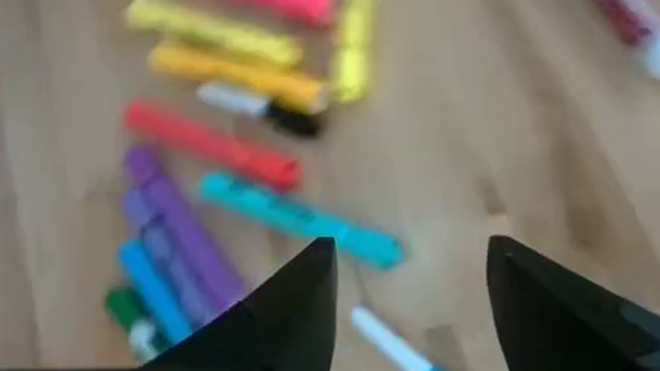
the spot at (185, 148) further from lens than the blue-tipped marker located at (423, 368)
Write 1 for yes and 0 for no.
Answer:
1
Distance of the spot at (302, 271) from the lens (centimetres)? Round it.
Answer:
It's 9 centimetres away.
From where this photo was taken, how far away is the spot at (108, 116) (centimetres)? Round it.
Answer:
Somewhere near 35 centimetres.
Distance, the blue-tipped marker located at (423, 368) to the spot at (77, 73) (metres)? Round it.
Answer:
Best guess: 0.30 metres.
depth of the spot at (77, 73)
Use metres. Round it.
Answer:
Roughly 0.36 metres from the viewpoint.
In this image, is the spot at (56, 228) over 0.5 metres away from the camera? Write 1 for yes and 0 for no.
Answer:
0
